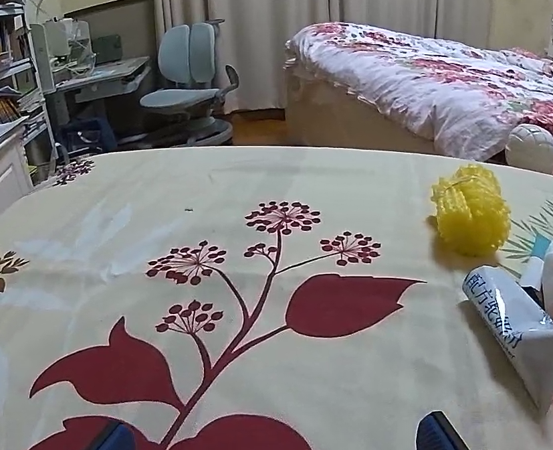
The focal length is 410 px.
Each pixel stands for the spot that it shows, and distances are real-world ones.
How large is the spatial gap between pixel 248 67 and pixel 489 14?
79.51 inches

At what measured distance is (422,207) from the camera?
1.080 ft

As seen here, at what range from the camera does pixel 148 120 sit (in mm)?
2679

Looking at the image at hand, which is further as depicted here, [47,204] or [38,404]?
[47,204]

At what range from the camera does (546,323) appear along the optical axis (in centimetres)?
17.2

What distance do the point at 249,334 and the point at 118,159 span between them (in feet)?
1.179

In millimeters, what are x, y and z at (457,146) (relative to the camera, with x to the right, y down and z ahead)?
(322, -155, 688)

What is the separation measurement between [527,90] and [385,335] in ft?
3.285

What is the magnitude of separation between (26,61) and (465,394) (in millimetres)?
2034

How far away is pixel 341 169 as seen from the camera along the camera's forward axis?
40.5 centimetres

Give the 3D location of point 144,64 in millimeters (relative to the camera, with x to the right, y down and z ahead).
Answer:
(-783, -1015, 2307)

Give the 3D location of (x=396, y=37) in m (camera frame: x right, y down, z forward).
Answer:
(0.612, -1.010, 1.947)

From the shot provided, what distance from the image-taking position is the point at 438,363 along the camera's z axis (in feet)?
0.605

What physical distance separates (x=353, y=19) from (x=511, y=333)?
9.752ft

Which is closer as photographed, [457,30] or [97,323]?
[97,323]

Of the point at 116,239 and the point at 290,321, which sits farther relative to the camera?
the point at 116,239

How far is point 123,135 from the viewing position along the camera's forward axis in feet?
8.875

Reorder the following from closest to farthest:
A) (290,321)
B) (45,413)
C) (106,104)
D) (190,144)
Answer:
(45,413) < (290,321) < (190,144) < (106,104)

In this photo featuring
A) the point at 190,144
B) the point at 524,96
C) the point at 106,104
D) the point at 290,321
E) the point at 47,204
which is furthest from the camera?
the point at 106,104

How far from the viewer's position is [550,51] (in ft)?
7.860

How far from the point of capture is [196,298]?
0.782ft

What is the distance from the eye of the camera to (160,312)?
0.229m

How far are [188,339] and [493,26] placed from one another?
3.656 meters
